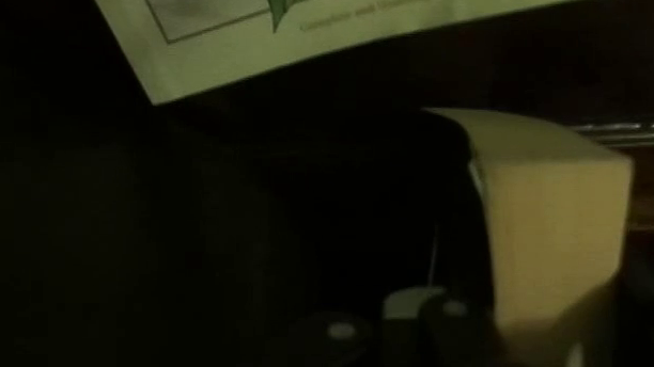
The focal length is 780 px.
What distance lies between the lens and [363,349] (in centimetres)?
11.6

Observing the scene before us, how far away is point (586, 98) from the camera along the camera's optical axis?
0.23 m

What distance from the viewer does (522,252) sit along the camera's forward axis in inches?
5.48

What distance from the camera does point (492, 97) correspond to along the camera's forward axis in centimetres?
23.3

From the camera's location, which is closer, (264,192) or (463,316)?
(463,316)

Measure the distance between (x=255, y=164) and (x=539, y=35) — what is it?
0.09 m

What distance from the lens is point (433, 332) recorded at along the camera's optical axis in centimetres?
11.7

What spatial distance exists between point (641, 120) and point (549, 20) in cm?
4.7

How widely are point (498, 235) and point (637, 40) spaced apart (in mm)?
118

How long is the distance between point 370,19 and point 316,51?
0.056 feet

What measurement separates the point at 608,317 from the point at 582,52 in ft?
0.36

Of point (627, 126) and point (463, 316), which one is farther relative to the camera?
point (627, 126)

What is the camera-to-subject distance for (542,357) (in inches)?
5.57

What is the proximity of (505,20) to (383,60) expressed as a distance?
0.04m

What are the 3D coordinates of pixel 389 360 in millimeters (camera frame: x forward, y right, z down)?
(119, 10, 27)

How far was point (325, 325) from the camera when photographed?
12.5 centimetres

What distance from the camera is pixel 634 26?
0.731ft

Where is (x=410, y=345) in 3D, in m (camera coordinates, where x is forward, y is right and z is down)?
(0.123, 0.013, 0.026)

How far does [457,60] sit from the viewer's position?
0.742 feet

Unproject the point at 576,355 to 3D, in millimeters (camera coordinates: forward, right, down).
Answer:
(142, 46, 32)
